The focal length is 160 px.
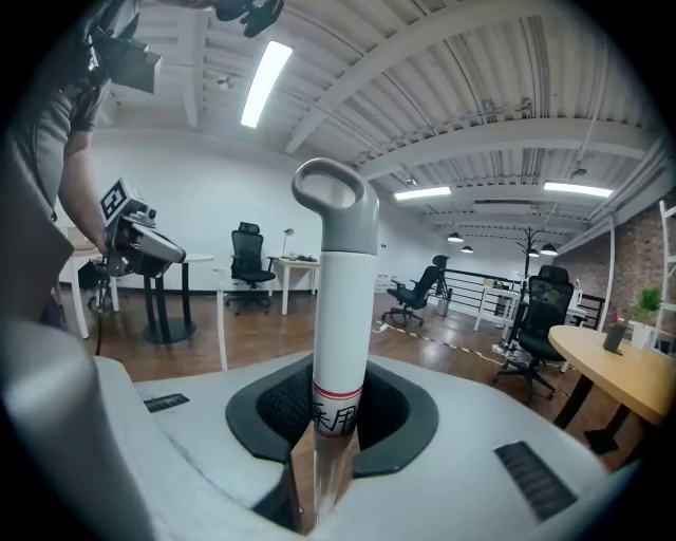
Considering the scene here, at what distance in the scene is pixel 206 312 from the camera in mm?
1958

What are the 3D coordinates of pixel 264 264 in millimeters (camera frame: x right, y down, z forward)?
(-1464, -76, 3197)

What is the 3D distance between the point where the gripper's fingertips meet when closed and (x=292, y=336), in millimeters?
2003

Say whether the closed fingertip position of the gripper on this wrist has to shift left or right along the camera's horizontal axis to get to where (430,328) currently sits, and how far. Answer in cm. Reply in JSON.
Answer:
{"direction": "right", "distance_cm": 179.2}

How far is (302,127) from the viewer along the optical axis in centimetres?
221.2

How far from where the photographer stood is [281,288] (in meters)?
3.54

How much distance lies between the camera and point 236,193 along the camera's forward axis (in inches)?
102.68

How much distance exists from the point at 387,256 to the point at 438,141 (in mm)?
4015

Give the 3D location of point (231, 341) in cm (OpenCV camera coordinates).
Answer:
(-111.8, 80.2, 148.2)

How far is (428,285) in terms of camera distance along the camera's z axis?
2422 millimetres

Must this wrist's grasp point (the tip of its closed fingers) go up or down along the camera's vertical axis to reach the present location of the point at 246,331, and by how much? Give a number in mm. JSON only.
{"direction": "down", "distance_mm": 731}

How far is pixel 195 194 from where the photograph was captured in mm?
2177

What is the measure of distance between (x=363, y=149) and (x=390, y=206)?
269.1 centimetres

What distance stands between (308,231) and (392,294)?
231.4cm

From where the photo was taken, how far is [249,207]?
281.7 cm

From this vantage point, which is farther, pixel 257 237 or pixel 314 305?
pixel 314 305

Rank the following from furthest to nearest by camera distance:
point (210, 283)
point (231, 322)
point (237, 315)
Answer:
point (210, 283) > point (237, 315) > point (231, 322)

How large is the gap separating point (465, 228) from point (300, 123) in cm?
703.7

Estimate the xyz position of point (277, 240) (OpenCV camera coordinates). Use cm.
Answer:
(-122.5, -59.8, 329.0)

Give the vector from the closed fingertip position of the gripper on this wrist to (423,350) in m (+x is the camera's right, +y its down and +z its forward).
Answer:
(1.189, 1.044, 1.739)

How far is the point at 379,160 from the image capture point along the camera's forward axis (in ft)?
10.58

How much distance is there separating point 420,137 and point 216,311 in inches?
182.52

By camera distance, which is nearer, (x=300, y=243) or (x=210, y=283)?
(x=210, y=283)

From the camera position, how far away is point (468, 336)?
89.63 inches

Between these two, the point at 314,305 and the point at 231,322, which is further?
the point at 314,305

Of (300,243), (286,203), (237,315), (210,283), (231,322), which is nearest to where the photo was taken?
(231,322)

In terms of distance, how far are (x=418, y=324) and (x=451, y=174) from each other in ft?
12.34
